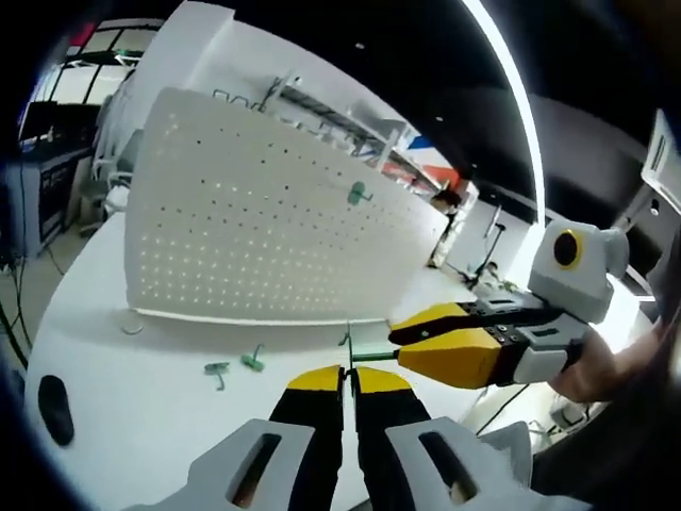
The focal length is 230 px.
### Range to the upright white perforated mounting plate at (x=255, y=229)?
Maybe 34.1 cm.

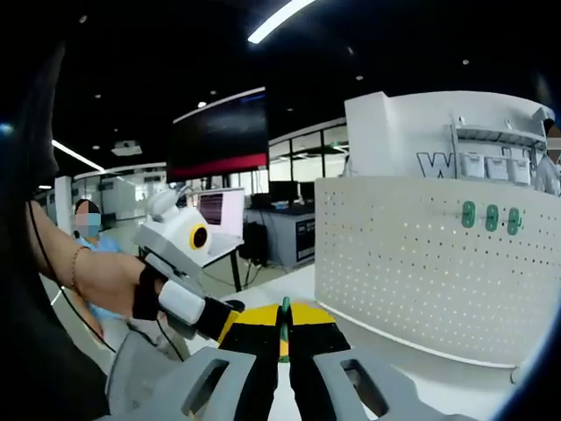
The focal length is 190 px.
### Range to the spot at (x=269, y=240)?
Maybe 279.5 cm.

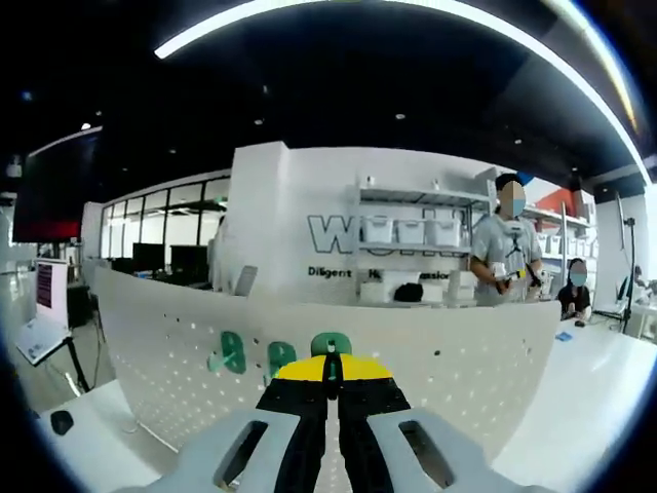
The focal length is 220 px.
### Range to the green hook assembly at (x=331, y=345)?
Maybe 12.6 cm.

